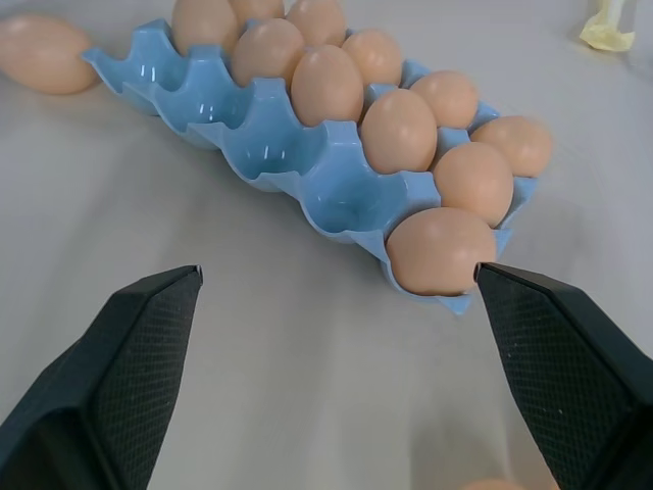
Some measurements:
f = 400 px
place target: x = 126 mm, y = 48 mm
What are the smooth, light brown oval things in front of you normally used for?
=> Cooking and eating
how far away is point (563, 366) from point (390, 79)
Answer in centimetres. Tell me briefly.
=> I'd say 20.8 cm.
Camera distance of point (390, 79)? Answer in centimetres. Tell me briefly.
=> 23.8 cm or so.
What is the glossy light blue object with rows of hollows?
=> It is an egg tray.
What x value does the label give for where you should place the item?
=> 126 mm
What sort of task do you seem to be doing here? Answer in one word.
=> Sorting
